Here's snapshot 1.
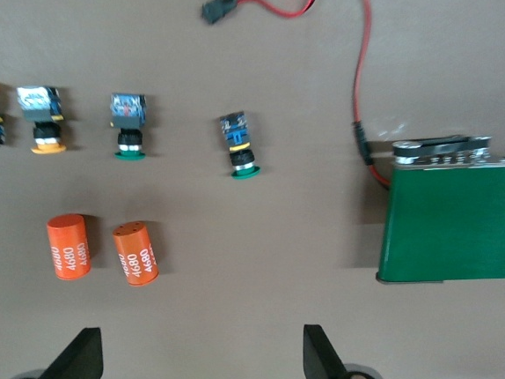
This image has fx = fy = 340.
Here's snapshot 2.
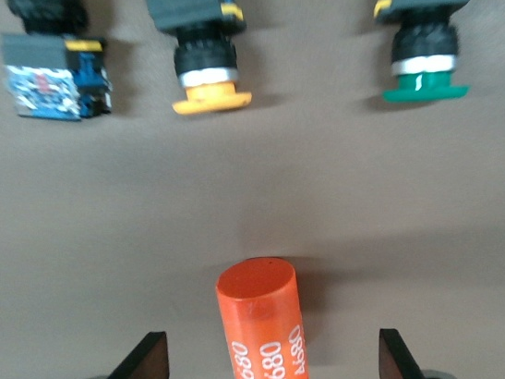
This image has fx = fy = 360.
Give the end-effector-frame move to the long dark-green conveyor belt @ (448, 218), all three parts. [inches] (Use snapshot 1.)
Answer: right: 10.8 / up: 1.0 / forward: 9.5
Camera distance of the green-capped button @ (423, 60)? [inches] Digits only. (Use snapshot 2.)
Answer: 6.1
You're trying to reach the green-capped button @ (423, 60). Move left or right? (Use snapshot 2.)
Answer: right
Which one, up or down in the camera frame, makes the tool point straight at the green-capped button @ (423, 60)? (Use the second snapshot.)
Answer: up
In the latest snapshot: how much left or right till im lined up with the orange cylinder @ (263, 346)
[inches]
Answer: left: 0.3
